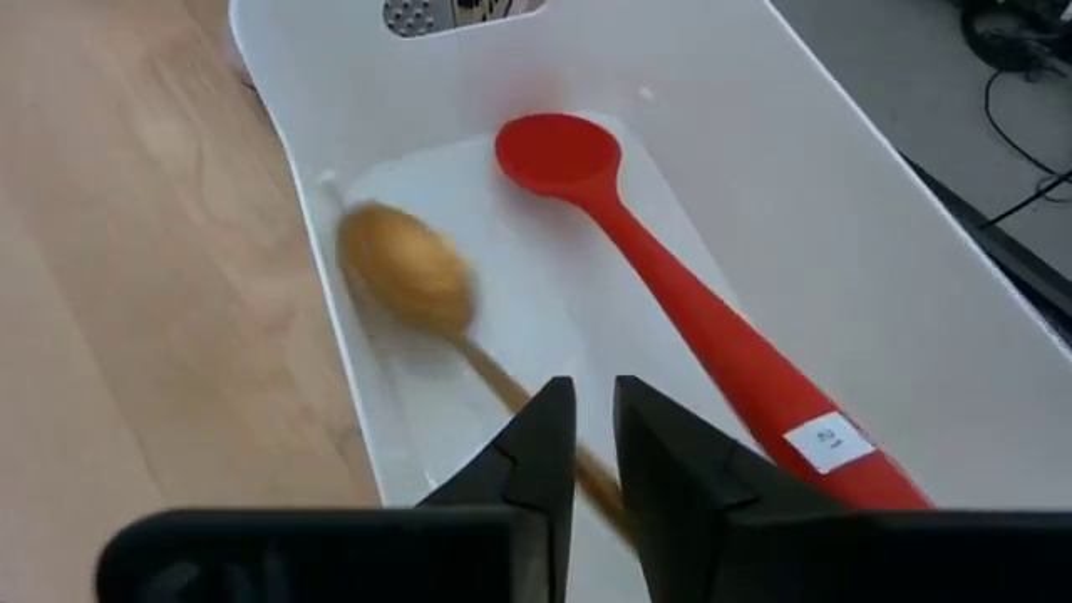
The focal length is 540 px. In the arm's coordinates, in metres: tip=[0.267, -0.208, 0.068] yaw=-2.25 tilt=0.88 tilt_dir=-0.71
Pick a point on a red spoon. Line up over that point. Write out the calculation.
Red spoon: pixel (697, 319)
Going straight down, the gripper lands at: (566, 472)
Gap right in the image ≈ 0.026 m
Gap up in the image ≈ 0.022 m
Image right, in the arm's axes = (cos(yaw), sin(yaw)) = (cos(-2.25), sin(-2.25)) = (-0.628, -0.778)
Image up, in the arm's axes = (-sin(yaw), cos(yaw)) = (0.778, -0.628)
Move = gap right × image right + gap up × image up = 0.026 × (-0.628, -0.778) + 0.022 × (0.778, -0.628) = (0.001, -0.034) m
New position = tip + move = (0.267, -0.208) + (0.001, -0.034) = (0.268, -0.242) m
Length of the move = √(0.001² + (-0.034)²) = 0.034 m
Lined up before moving (within 0.02 m)? 0.034 ≥ 0.02, so no
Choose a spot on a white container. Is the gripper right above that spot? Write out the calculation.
White container: pixel (871, 185)
Going straight down, the gripper lands at: (566, 472)
Gap right in the image ≈ 0.071 m
Gap up in the image ≈ 0.054 m
Image right, in the arm's axes = (cos(yaw), sin(yaw)) = (cos(-2.25), sin(-2.25)) = (-0.628, -0.778)
Image up, in the arm's axes = (-sin(yaw), cos(yaw)) = (0.778, -0.628)
Move = gap right × image right + gap up × image up = 0.071 × (-0.628, -0.778) + 0.054 × (0.778, -0.628) = (-0.003, -0.089) m
New position = tip + move = (0.267, -0.208) + (-0.003, -0.089) = (0.264, -0.297) m
Length of the move = √((-0.003)² + (-0.089)²) = 0.089 m
Lined up (within 0.02 m)? 0.089 ≥ 0.02, so no
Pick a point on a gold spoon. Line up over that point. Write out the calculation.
Gold spoon: pixel (407, 268)
Going straight down, the gripper lands at: (566, 472)
Gap right in the image ≈ -0.051 m
Gap up in the image ≈ 0.053 m
Image right, in the arm's axes = (cos(yaw), sin(yaw)) = (cos(-2.25), sin(-2.25)) = (-0.628, -0.778)
Image up, in the arm's axes = (-sin(yaw), cos(yaw)) = (0.778, -0.628)
Move = gap right × image right + gap up × image up = -0.051 × (-0.628, -0.778) + 0.053 × (0.778, -0.628) = (0.073, 0.006) m
New position = tip + move = (0.267, -0.208) + (0.073, 0.006) = (0.340, -0.202) m
Length of the move = √(0.073² + 0.006²) = 0.073 m
Lined up before moving (within 0.02 m)? 0.073 ≥ 0.02, so no
